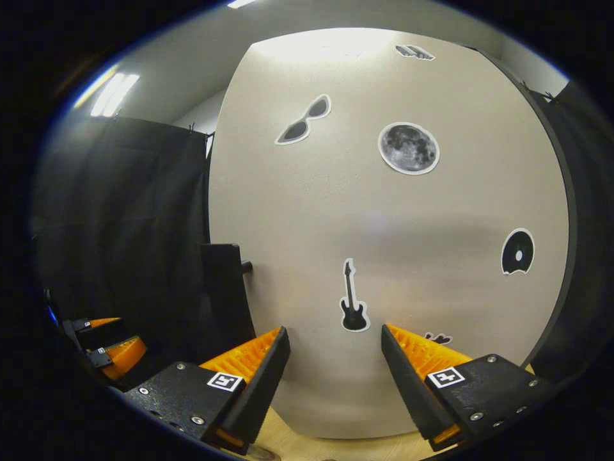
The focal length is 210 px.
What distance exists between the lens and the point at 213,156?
185mm

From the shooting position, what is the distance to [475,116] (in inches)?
3.95

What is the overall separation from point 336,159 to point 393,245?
80 mm

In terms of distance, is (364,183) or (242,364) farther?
(364,183)

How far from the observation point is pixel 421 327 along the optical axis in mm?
116

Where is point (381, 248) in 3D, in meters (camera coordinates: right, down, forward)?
(0.049, 0.014, 0.129)

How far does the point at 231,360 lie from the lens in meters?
0.090

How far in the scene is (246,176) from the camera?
167 mm

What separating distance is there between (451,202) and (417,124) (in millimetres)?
72

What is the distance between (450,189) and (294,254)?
124mm

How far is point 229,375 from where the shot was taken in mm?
68

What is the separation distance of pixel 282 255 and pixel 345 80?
0.187 m

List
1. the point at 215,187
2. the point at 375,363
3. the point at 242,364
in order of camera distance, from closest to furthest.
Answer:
the point at 242,364, the point at 375,363, the point at 215,187

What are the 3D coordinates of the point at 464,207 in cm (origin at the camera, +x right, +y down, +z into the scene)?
(10.6, -1.9, 10.9)

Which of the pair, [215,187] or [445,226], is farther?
[215,187]

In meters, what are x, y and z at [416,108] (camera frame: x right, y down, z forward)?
(0.083, -0.113, 0.119)

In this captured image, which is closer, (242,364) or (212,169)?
(242,364)

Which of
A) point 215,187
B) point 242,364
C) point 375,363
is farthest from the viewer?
point 215,187

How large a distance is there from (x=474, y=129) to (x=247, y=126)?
204mm

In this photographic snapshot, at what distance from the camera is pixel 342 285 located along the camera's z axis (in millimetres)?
136

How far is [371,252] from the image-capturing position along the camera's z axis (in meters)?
0.131

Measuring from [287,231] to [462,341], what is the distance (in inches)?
6.79

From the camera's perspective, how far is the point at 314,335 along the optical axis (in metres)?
0.142
